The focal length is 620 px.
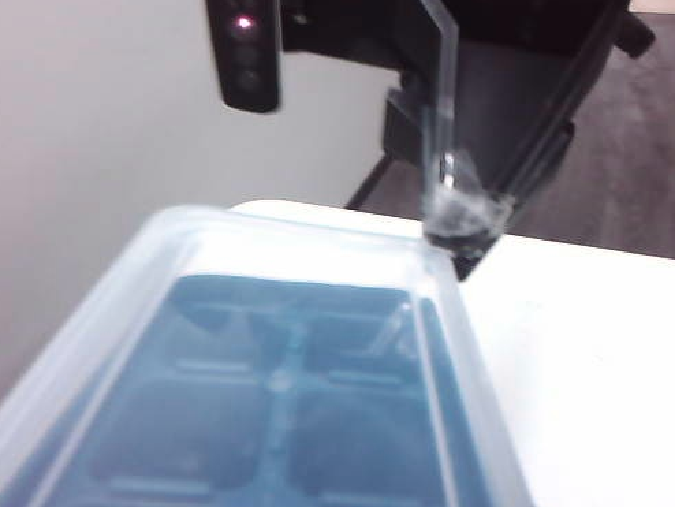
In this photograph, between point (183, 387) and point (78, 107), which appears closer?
point (183, 387)

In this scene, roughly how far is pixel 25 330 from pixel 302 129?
0.695 metres

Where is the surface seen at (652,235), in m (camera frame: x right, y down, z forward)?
(0.813, -0.046, 1.589)

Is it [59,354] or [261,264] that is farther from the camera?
[261,264]

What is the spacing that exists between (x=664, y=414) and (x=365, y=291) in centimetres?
29.7

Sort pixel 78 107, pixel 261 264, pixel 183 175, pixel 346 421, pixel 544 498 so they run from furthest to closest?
pixel 183 175 > pixel 78 107 > pixel 544 498 > pixel 261 264 > pixel 346 421

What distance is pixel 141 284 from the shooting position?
0.529ft

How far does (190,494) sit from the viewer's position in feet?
0.399

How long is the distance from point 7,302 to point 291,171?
65.2 cm

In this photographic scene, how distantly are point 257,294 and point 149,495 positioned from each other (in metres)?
0.055

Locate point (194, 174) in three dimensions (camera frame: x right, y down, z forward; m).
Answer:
(-0.229, -0.128, 0.999)

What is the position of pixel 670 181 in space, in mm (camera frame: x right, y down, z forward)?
(965, -210, 1781)

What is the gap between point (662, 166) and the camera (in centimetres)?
185.3

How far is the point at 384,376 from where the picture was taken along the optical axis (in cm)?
14.4

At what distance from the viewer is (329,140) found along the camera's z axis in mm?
1408

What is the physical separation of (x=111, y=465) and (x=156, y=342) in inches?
1.21

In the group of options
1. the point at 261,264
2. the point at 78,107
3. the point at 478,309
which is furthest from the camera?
the point at 78,107

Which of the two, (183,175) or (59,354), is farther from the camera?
(183,175)

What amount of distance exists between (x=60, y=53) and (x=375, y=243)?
69.6 cm

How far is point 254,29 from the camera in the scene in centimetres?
20.0

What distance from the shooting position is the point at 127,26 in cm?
81.7

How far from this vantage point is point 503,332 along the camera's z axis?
442 millimetres

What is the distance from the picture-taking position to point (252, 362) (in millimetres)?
145
